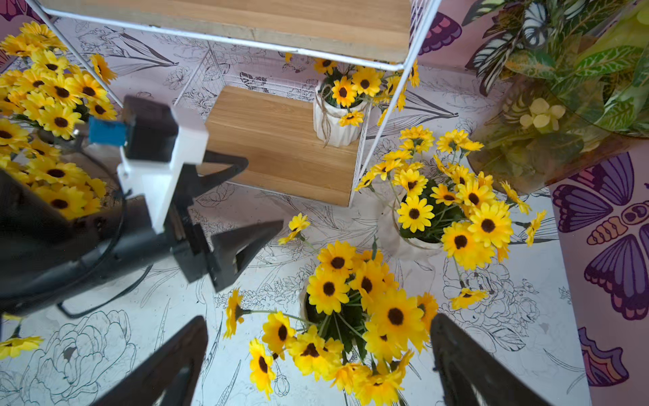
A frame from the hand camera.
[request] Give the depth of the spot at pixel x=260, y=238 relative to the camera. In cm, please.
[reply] Looks like 22.9 centimeters.
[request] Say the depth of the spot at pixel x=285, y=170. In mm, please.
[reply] Maybe 399 millimeters.
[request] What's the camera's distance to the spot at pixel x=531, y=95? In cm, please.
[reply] 29.6 centimeters.
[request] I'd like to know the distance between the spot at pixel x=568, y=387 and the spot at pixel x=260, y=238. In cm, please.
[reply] My estimate is 43.7 centimeters.
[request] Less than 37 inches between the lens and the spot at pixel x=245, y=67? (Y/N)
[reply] Y.
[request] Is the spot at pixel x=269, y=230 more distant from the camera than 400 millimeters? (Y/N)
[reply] N.
